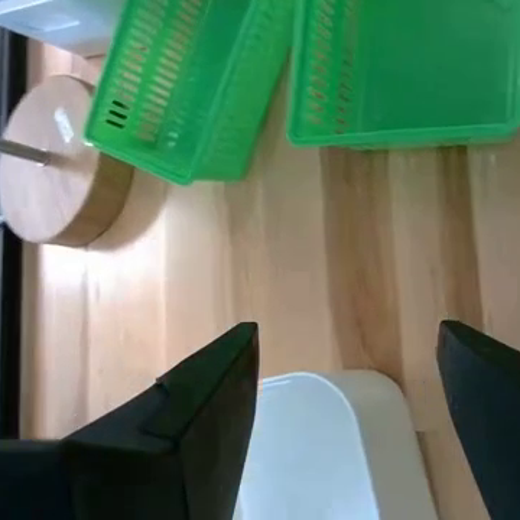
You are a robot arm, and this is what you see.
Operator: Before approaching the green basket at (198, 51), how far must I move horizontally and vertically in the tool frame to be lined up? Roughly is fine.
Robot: left 10 centimeters and up 9 centimeters
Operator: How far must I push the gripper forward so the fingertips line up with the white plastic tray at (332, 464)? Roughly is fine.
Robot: approximately 12 centimeters
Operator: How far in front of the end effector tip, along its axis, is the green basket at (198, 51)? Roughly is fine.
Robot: approximately 29 centimeters
